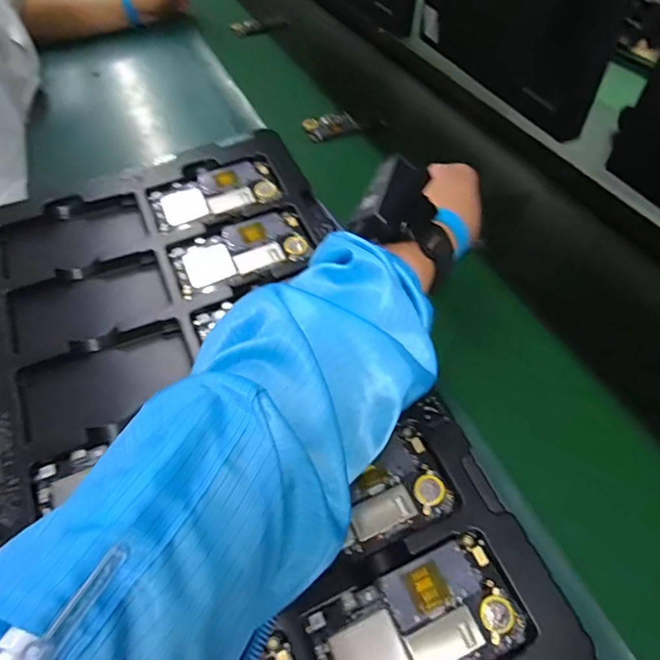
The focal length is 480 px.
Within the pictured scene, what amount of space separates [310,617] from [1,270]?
1.284 feet

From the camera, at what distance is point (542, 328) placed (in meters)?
0.639

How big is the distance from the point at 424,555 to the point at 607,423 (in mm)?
364

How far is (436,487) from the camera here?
1.116 ft

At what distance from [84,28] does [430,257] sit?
1.156m

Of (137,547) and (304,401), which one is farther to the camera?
(304,401)

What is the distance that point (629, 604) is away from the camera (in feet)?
1.535

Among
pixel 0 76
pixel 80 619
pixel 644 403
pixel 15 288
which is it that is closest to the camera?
pixel 80 619

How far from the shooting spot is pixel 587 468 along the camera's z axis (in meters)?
0.560

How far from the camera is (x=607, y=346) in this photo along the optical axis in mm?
588

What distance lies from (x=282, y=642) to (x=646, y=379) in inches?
19.18

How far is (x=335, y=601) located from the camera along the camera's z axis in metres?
0.306

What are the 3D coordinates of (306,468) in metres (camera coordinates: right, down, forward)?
(-0.010, 0.063, 0.217)

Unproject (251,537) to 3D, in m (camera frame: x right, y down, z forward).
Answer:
(-0.031, 0.083, 0.190)

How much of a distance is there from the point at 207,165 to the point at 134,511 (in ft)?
1.402

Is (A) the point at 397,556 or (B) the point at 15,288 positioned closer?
(A) the point at 397,556

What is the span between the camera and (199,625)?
0.536ft

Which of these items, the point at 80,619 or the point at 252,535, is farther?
the point at 252,535

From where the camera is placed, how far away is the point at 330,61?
95.8 centimetres

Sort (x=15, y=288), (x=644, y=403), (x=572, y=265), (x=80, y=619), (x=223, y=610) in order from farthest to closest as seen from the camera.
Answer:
(x=572, y=265) > (x=644, y=403) > (x=15, y=288) > (x=223, y=610) > (x=80, y=619)

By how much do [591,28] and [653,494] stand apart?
51.4cm

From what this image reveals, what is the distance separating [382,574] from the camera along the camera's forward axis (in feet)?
1.031

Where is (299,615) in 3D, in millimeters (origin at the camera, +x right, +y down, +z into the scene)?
(-19, 181, 301)
